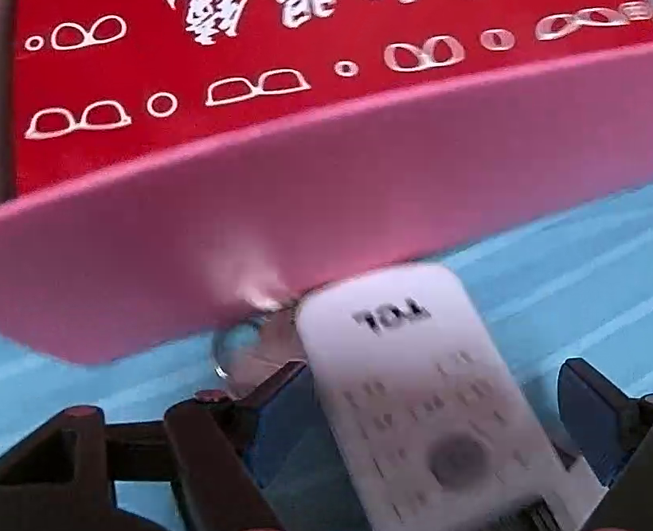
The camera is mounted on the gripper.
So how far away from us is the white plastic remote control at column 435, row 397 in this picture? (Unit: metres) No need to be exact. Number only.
0.16
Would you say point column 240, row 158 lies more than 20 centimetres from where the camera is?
no
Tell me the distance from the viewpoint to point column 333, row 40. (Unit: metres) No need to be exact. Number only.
0.19
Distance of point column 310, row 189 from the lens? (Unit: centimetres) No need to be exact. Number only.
12
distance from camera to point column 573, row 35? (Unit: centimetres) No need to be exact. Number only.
20
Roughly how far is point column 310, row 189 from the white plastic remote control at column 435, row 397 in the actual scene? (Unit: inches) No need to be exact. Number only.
3
